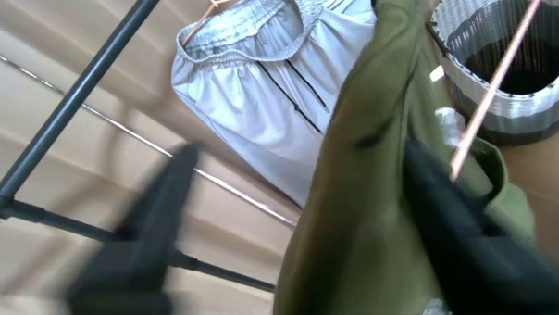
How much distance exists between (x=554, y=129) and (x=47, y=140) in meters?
1.318

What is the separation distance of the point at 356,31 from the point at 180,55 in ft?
1.046

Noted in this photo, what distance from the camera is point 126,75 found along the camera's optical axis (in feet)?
2.124

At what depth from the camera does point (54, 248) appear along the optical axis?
65.5 cm

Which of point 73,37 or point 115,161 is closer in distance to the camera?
point 73,37

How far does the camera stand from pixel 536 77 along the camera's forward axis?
43.14 inches

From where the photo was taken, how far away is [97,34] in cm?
57.4

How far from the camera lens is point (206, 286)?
3.306ft

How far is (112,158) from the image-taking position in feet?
2.168

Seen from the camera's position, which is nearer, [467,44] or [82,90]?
[82,90]

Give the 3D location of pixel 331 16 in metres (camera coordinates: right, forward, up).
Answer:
(0.081, 0.480, 0.220)

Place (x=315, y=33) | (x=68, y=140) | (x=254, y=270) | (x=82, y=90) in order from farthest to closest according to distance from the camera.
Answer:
(x=254, y=270)
(x=68, y=140)
(x=315, y=33)
(x=82, y=90)

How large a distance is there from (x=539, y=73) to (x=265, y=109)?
1.029m

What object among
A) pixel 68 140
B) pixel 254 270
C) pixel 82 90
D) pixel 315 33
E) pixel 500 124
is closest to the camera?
pixel 82 90

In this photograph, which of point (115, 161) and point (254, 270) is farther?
point (254, 270)

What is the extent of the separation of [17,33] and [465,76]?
3.300 feet

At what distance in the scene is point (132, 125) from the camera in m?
0.623

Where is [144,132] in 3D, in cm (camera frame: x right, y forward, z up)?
(-28.7, 64.2, 5.5)

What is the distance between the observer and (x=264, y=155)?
34.02 inches

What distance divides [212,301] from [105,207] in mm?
537

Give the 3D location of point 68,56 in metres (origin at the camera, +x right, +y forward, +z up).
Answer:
(-0.387, 0.548, 0.184)

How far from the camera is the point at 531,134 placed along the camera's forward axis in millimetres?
971

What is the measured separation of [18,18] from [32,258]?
1.541ft
